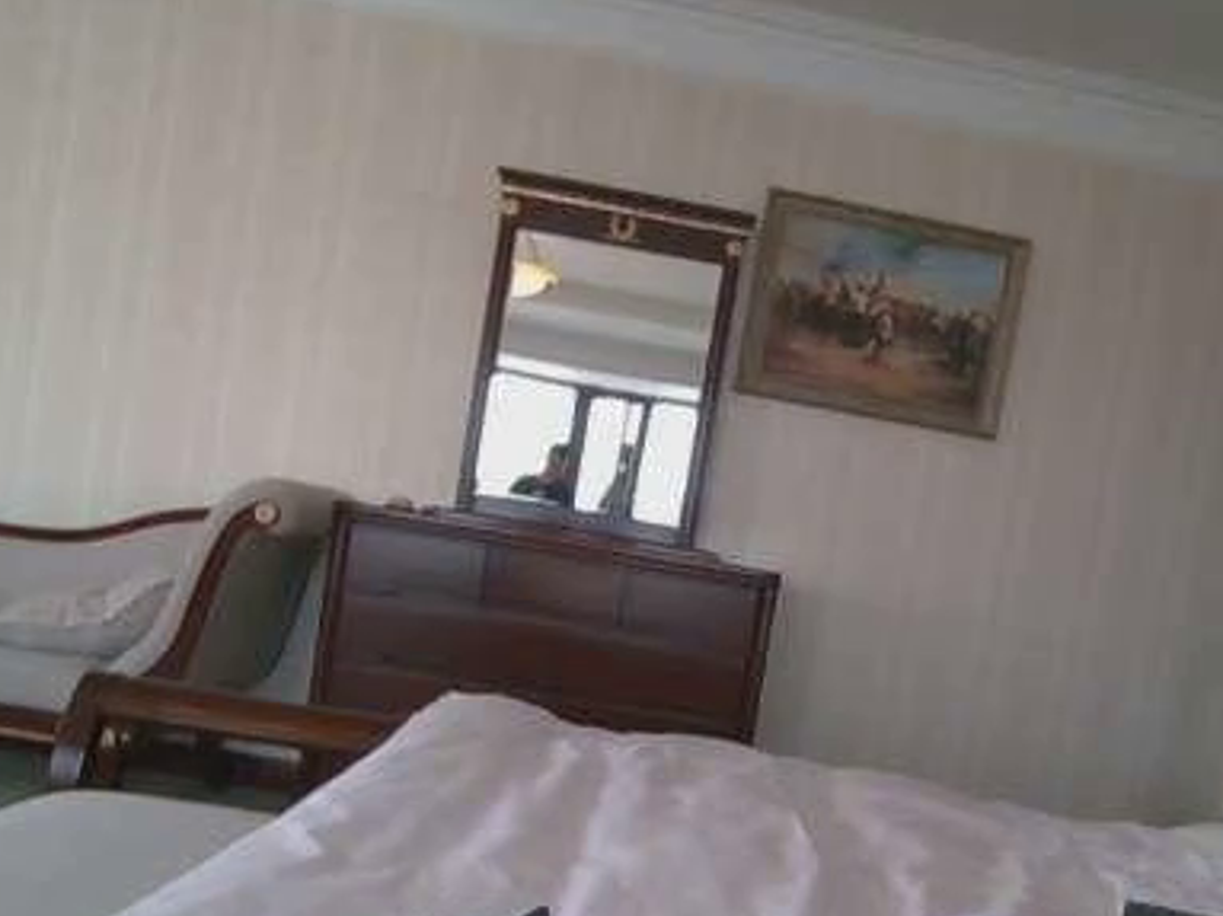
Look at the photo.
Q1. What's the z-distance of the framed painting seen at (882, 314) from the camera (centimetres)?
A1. Depth: 373.9 centimetres.

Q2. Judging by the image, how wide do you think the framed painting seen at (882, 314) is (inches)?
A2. Around 30.8 inches, I'd say.

